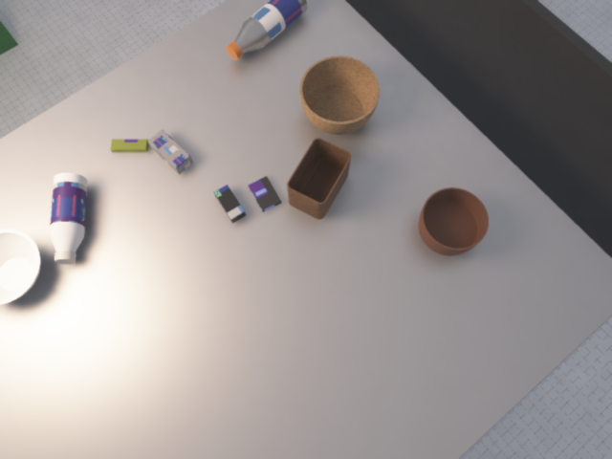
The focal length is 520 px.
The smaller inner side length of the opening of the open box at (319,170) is 6.3 cm.
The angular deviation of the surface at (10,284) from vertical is 89 deg.
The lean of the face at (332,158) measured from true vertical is 1 deg.
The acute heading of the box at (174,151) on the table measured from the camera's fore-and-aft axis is 45 deg.
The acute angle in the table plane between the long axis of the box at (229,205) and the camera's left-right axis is 57 deg.
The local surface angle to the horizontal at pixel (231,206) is 0 deg.
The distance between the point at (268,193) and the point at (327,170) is 10.9 cm.
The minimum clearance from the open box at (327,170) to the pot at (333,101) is 3.2 cm.
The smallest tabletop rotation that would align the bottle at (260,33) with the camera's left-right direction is 47 deg.
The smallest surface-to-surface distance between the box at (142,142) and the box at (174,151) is 0.6 cm.
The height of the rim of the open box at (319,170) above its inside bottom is 6.5 cm.
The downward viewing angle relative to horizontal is 70 deg.
